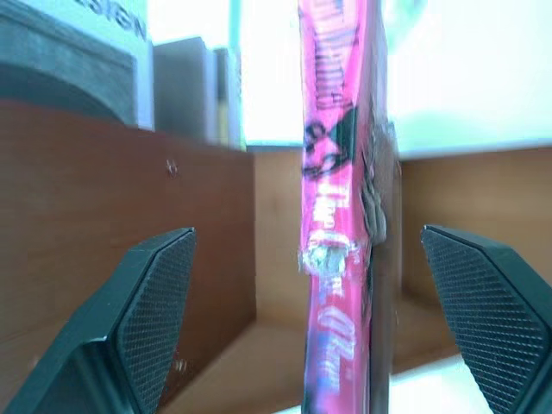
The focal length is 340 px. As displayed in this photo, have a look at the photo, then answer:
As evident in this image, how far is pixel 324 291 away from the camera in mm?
86

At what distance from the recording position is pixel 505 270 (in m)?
0.073

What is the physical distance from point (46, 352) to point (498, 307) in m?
0.090

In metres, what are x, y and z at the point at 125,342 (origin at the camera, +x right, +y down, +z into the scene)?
(-0.028, 0.025, 0.063)

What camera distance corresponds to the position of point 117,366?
0.062 m

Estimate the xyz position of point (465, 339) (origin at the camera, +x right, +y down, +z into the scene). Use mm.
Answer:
(48, 33, 86)

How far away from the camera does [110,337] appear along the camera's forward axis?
0.197 feet

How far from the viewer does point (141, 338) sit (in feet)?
0.225

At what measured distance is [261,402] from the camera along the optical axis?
213mm

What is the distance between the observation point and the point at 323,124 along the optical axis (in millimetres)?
85

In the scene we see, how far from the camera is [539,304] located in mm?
65

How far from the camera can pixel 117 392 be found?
6.3cm

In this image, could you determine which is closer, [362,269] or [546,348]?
[546,348]

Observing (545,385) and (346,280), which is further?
(346,280)

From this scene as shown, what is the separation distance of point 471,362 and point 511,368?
0.016m

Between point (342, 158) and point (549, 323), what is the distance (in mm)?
53

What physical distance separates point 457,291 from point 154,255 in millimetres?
78

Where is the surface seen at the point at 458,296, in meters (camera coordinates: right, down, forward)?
(0.048, 0.023, 0.089)

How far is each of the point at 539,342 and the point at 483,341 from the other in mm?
16

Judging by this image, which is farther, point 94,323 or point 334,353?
point 334,353

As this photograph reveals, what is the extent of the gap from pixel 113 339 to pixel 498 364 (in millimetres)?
79
